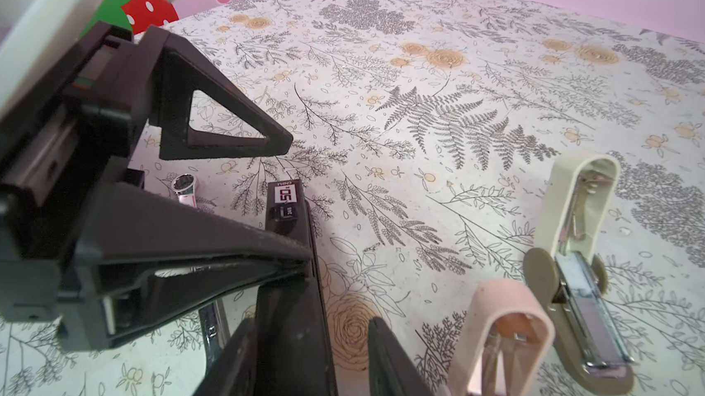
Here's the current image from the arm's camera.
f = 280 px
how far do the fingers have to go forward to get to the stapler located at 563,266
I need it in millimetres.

52 millimetres

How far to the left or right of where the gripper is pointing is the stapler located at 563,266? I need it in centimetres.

Right by 13.9 centimetres

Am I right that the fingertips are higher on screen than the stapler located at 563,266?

No

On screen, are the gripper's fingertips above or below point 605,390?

Above

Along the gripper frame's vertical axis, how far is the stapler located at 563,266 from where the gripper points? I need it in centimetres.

Down by 2.3 centimetres

